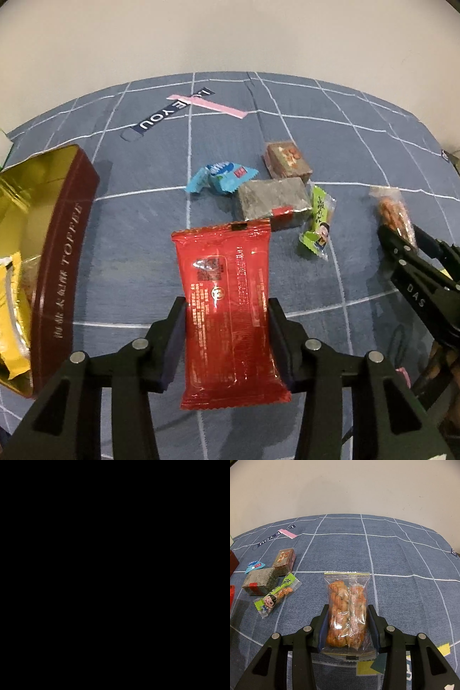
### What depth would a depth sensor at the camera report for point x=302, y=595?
14.0 cm

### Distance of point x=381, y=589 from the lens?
14.5 cm

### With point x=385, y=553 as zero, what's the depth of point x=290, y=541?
3.8 cm

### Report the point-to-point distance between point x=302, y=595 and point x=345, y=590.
6.5 cm

